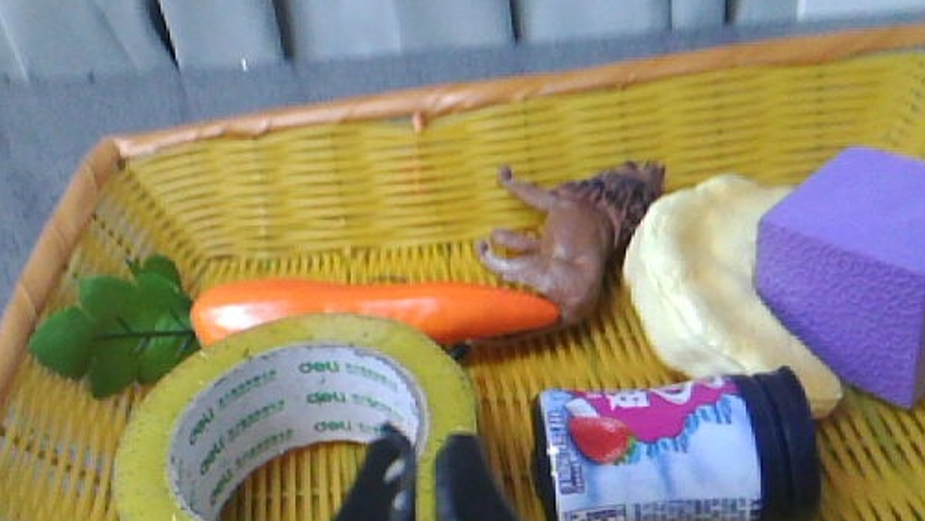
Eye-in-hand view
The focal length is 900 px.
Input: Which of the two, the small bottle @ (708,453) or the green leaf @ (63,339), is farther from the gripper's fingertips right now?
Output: the green leaf
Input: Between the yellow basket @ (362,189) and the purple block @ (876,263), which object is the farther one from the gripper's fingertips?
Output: the yellow basket
